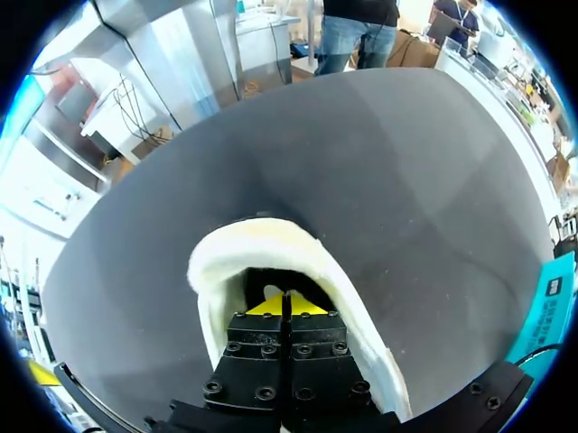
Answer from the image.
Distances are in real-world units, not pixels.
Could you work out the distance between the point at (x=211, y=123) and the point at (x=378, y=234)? Approximately 26.8 centimeters.
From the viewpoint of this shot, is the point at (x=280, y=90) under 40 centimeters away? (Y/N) Y.
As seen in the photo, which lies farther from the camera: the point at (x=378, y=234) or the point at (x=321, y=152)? The point at (x=321, y=152).
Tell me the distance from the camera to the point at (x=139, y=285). Approximately 17.3 centimeters.
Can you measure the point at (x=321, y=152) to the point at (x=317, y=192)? Approximately 5.3 centimeters.
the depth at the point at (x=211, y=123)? Approximately 24.3 centimeters.
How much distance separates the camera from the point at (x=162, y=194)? Approximately 20.9 centimeters.
